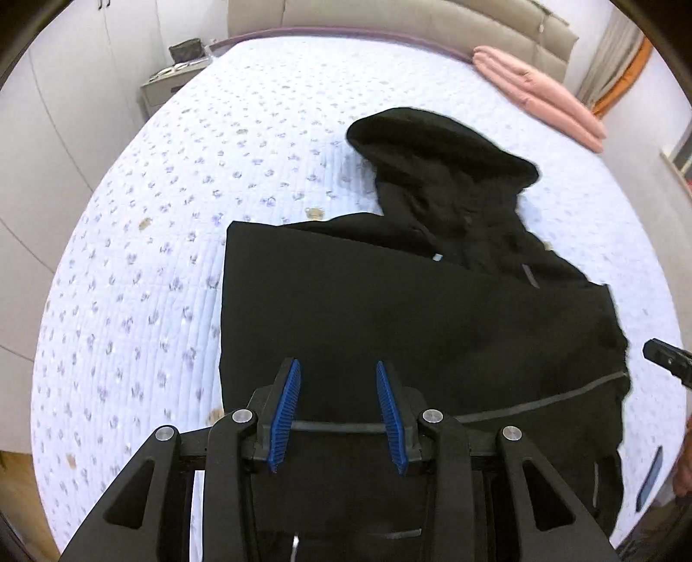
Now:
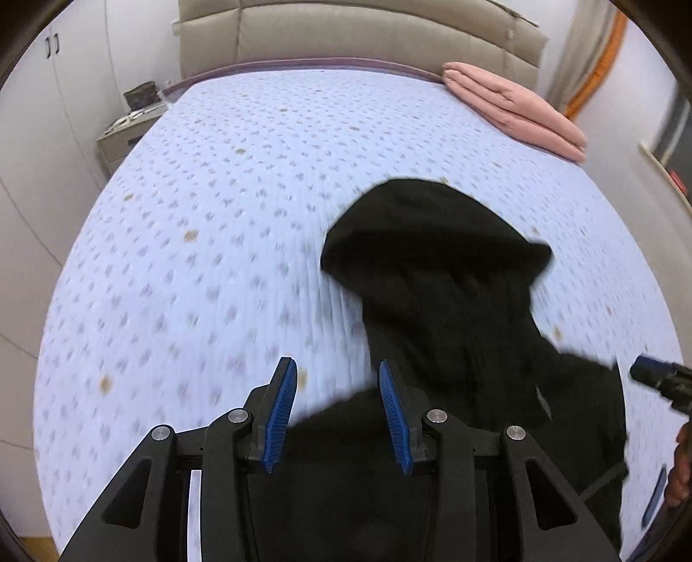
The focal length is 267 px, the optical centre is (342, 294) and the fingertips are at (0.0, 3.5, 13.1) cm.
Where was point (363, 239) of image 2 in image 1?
[380, 124]
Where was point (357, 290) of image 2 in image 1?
[372, 159]
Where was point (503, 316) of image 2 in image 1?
[493, 207]
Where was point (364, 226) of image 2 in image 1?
[382, 115]
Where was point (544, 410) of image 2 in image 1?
[532, 285]
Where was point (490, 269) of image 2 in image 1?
[485, 175]
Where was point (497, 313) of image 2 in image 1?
[488, 204]
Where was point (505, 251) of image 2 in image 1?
[499, 162]
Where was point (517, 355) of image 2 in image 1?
[503, 231]
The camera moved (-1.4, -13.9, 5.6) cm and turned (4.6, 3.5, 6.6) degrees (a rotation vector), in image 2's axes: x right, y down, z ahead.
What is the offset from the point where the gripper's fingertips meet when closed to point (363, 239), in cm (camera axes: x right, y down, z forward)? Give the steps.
In image 1: (380, 124)
Lens distortion: too large to triangulate
Depth by eye ≈ 25.5 cm
Right of the camera = (x - centre x) × depth / focal length = (363 - 342) × 25.5 / 267 = 2.0 cm
Down from the camera = (y - centre y) × depth / focal length = (239 - 294) × 25.5 / 267 = -5.3 cm
From the fingertips = (right, down, depth) - fingertips = (2.0, -5.3, 25.5) - (0.0, 3.5, 13.1) = (2.0, -8.8, 12.4) cm
Would closing now pinch that exact spot? no
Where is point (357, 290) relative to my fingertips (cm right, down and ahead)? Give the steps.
In image 1: (372, 159)
Lens distortion: too large to triangulate
Depth by eye ≈ 25.4 cm
Right of the camera = (x - centre x) × depth / focal length = (357 - 342) × 25.4 / 267 = 1.4 cm
Down from the camera = (y - centre y) × depth / focal length = (290 - 294) × 25.4 / 267 = -0.4 cm
From the fingertips = (right, down, depth) - fingertips = (1.4, -0.4, 25.4) - (0.0, 3.5, 13.1) = (1.4, -3.9, 12.3) cm
Would closing now pinch that exact spot? no
